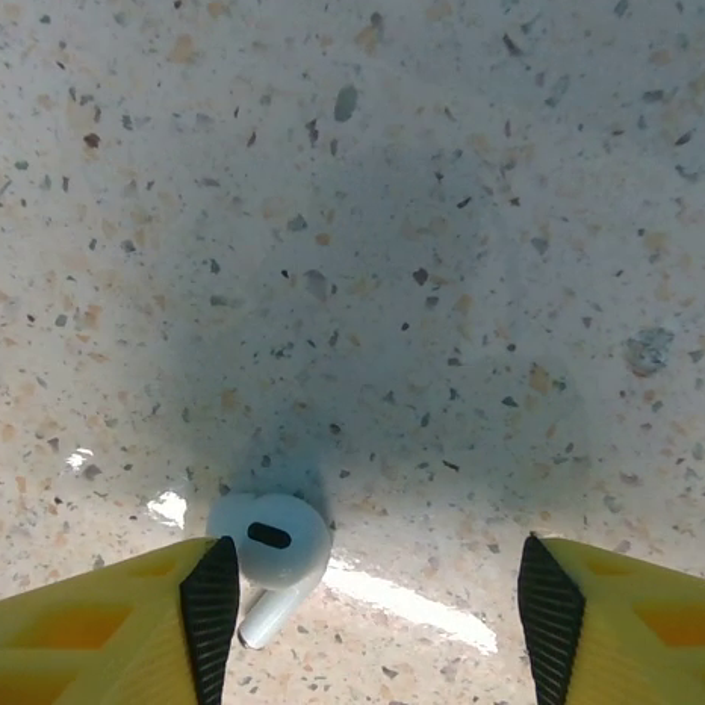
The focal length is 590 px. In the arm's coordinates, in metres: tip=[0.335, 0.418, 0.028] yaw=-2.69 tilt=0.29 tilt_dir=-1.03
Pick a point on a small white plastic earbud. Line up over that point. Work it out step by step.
Small white plastic earbud: at (283, 542)
Where the gripper would land: (378, 527)
Offset right in the image ≈ -0.014 m
Offset up in the image ≈ 0.005 m, ignoring height (the point only appears below the landing spot because of the viewpoint)
Image right, in the arm's axes = (cos(yaw), sin(yaw)) = (cos(-2.69), sin(-2.69)) = (-0.900, -0.436)
Image up, in the arm's axes = (-sin(yaw), cos(yaw)) = (0.436, -0.900)
Move = offset right × image right + offset up × image up = -0.014 × (-0.900, -0.436) + 0.005 × (0.436, -0.900) = (0.015, 0.002) m
New position = tip + move = (0.335, 0.418) + (0.015, 0.002) = (0.350, 0.420) m
Distance to move = √(0.015² + 0.002²) = 0.015 m
Lined up before moving (within 0.02 m)? 0.015 < 0.02, so yes
